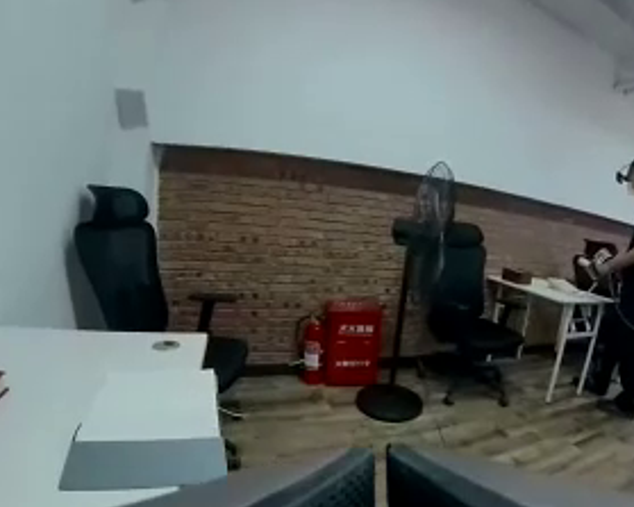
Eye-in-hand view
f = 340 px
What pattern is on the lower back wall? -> The lower back wall has a brick pattern.
What is the distance between the camera and the spot at pixel (582,105) (cm)? -> 234
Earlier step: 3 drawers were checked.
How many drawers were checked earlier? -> Earlier, 3 drawers were checked.
Where along the depth axis is the spot at pixel (610,392), counting from the camera (cm)? -> 187
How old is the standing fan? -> The photo can't show how old the fan is.
The black office chair at (117,289) is how far from the camera (cm)? -> 135
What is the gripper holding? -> The gripper doesn't appear to be holding anything.
